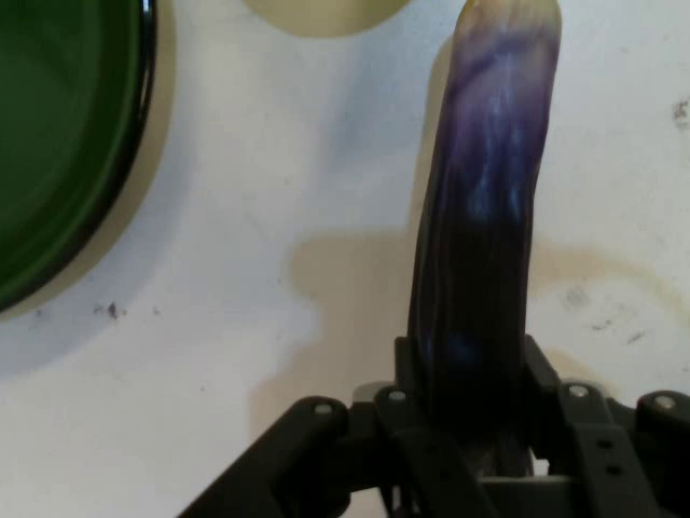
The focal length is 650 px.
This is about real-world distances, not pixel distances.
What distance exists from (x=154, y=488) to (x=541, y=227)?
0.192 m

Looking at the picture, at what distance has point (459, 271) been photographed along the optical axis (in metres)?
0.159

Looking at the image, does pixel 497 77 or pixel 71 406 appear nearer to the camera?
pixel 497 77

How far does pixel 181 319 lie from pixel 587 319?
0.157 m

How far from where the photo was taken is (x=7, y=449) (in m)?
0.285

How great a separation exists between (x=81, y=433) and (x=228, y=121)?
0.482 ft

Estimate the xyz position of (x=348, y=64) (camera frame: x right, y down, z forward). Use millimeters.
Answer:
(1, -70, 235)

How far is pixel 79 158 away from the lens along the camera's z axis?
0.239 metres

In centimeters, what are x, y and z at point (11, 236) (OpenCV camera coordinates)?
(-12.7, -0.8, 24.9)

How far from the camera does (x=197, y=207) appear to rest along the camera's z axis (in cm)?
25.2

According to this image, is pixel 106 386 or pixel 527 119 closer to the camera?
pixel 527 119

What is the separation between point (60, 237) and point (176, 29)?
85 millimetres

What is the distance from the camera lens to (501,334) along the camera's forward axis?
0.159m

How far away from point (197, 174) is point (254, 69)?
0.147 ft

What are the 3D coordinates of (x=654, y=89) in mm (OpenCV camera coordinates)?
(105, -58, 224)

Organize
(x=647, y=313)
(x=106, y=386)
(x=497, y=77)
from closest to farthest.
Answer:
(x=497, y=77) → (x=647, y=313) → (x=106, y=386)

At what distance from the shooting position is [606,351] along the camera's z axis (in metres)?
0.245

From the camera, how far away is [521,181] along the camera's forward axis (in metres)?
0.158

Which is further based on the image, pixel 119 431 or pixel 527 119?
pixel 119 431

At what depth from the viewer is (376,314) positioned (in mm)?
252

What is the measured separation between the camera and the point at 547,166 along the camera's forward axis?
234 millimetres

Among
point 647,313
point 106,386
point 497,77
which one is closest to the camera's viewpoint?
point 497,77

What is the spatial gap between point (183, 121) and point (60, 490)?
170mm
